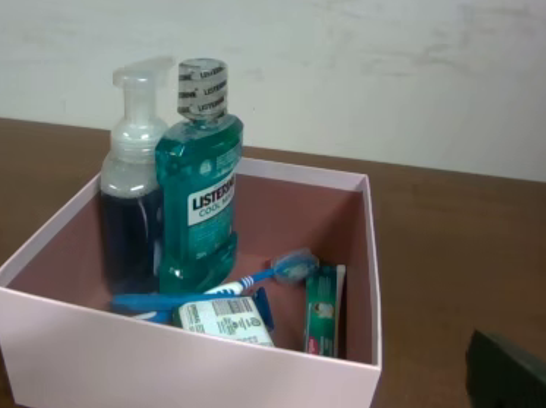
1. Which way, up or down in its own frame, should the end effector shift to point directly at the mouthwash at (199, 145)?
down
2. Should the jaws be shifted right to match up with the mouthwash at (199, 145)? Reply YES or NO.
NO
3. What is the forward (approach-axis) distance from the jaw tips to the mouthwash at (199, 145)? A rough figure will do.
22cm
